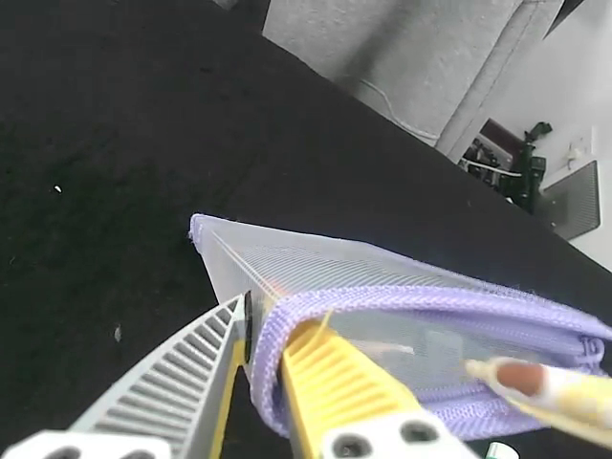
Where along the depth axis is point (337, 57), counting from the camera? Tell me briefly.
The camera depth at point (337, 57) is 56.6 centimeters.

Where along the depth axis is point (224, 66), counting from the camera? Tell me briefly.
The camera depth at point (224, 66) is 39.4 centimeters.

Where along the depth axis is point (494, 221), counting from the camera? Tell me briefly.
The camera depth at point (494, 221) is 42.9 centimeters.

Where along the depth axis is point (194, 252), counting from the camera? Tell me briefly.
The camera depth at point (194, 252) is 30.2 centimeters.

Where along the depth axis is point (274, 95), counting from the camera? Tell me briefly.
The camera depth at point (274, 95) is 40.0 centimeters.

